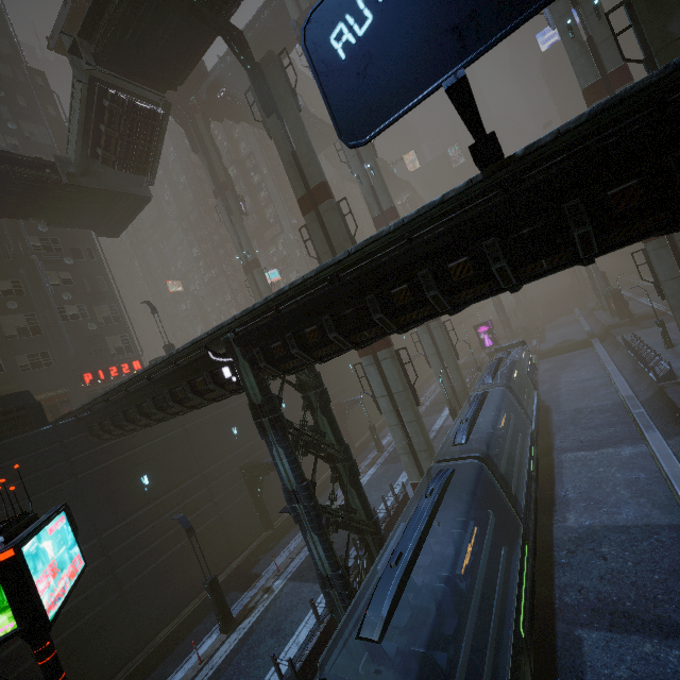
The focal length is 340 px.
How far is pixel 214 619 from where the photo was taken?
16.8 meters

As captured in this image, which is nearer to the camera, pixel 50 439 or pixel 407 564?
pixel 407 564

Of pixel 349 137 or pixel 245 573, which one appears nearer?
pixel 349 137

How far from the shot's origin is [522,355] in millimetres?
27359

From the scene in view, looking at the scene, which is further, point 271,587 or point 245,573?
point 245,573

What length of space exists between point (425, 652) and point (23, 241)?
3581cm

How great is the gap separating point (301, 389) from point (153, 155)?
20.3 metres

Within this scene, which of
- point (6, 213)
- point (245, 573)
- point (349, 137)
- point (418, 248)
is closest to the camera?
point (349, 137)

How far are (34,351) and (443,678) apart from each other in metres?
32.6

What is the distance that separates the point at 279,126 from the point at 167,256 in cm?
6540

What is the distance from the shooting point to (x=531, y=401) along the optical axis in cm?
2259

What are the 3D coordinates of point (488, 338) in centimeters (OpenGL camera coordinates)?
(1861, 20, -4269)

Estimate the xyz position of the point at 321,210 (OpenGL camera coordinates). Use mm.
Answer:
(-1065, 7392, -19469)

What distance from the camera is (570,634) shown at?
36.1 ft

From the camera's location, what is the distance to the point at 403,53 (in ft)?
14.2

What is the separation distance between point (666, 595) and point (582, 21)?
28.7m

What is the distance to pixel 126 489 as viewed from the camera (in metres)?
18.5

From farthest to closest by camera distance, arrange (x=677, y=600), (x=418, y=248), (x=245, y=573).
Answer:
(x=245, y=573) > (x=677, y=600) > (x=418, y=248)

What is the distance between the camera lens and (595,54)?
65.5 ft

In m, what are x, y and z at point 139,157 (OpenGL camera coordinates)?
(-12.87, 11.71, -21.84)

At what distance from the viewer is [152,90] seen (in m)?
22.0

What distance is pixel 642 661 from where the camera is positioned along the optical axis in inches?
378

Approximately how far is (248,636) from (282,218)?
54.4 meters
